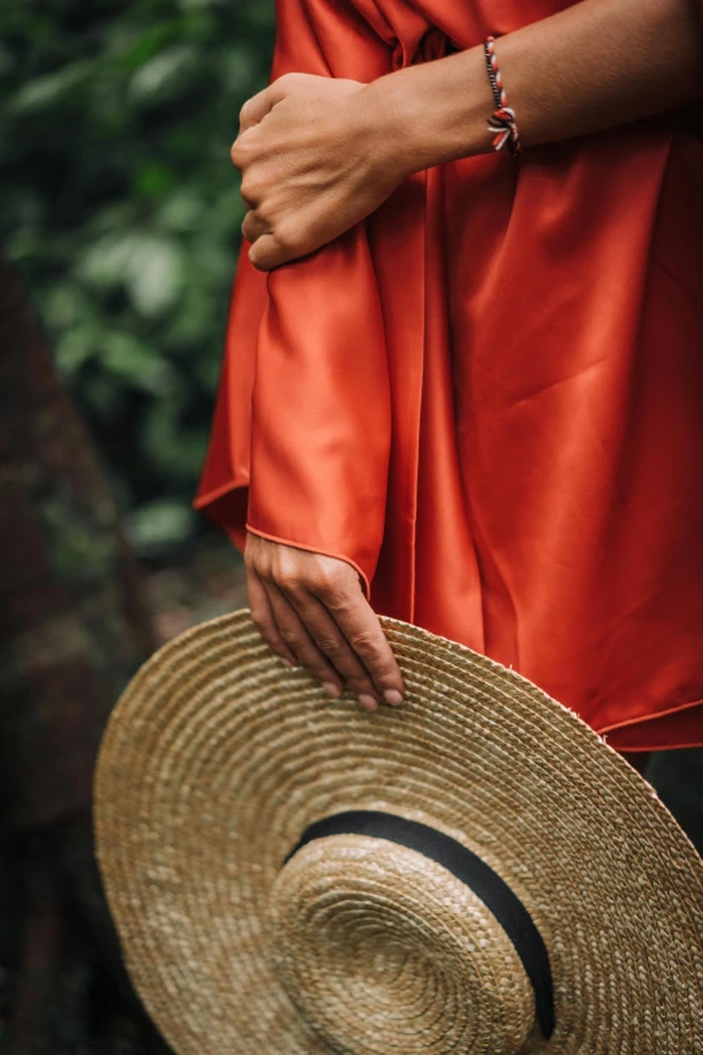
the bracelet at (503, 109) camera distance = 665 mm
